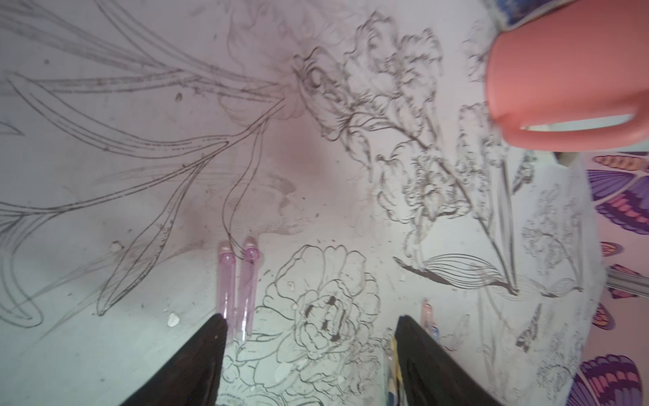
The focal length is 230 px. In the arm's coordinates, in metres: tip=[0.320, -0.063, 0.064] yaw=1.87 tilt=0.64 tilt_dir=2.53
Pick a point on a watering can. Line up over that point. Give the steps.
Watering can: pixel (561, 88)
Spot straight below the gripper: (270, 278)
Gap right in the picture ≈ 0.235 m
Gap up in the picture ≈ 0.126 m
Picture right, in the arm's axes = (cos(yaw), sin(yaw)) = (cos(1.87), sin(1.87)) = (-0.295, 0.956)
Picture up, in the arm's axes = (-sin(yaw), cos(yaw)) = (-0.956, -0.295)
Move = gap right × picture right + gap up × picture up = 0.235 × (-0.295, 0.956) + 0.126 × (-0.956, -0.295) = (-0.190, 0.187) m
New position = tip + move = (0.320, -0.063) + (-0.190, 0.187) = (0.130, 0.124) m
Distance to move = √((-0.190)² + 0.187²) = 0.267 m
Lined up before the move (within 0.02 m)? 0.267 ≥ 0.02, so no
